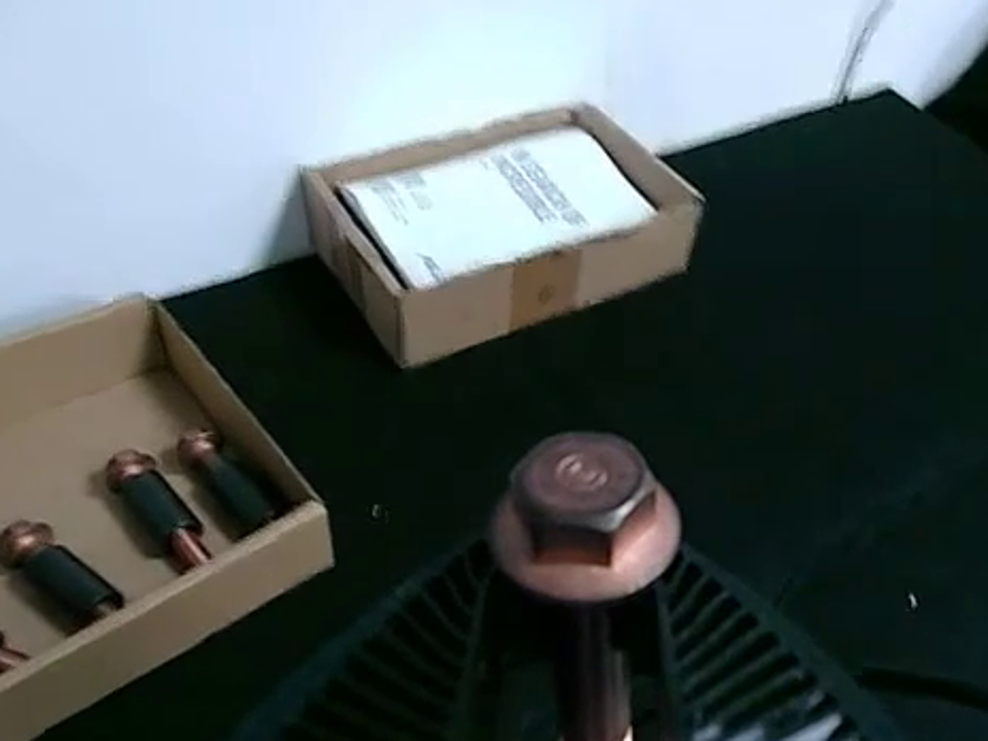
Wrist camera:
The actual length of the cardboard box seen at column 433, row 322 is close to 18.7 centimetres.
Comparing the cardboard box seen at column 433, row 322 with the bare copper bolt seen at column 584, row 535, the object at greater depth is the cardboard box.
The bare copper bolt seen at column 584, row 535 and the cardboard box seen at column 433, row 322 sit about 35.6 centimetres from each other.
